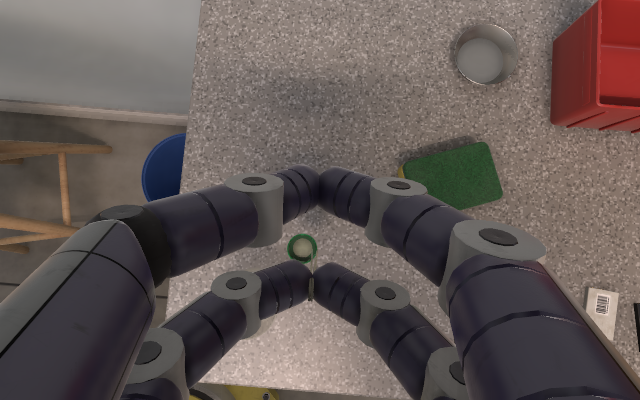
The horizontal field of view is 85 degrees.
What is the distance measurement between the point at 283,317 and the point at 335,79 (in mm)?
279

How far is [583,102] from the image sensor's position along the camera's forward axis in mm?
350

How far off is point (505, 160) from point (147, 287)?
411 millimetres

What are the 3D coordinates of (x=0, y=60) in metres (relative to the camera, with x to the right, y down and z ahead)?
(-0.739, -0.323, 0.813)

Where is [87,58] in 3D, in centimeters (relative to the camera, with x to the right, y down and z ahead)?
(-50.4, -30.7, 76.3)

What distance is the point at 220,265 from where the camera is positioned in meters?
0.395

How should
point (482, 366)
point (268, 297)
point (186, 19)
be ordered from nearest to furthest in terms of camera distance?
point (482, 366)
point (268, 297)
point (186, 19)

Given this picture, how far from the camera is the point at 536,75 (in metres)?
0.412

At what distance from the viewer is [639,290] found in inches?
15.52

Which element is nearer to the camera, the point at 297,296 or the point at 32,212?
the point at 297,296

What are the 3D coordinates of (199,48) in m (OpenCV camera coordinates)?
(-0.142, -0.178, 0.413)

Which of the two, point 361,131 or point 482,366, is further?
point 361,131

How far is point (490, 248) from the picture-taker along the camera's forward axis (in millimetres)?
107

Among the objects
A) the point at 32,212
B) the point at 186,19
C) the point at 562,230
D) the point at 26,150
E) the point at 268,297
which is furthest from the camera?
the point at 32,212

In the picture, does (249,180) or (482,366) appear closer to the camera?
(482,366)

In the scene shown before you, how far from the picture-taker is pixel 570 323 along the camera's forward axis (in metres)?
0.075

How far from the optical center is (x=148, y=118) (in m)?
1.159

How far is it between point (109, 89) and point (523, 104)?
0.988m

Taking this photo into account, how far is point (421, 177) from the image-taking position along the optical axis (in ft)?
1.216

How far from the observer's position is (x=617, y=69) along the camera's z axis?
1.341 feet

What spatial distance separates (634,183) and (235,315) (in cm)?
47.1

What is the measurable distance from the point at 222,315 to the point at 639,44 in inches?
21.02

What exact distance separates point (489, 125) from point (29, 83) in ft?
3.775
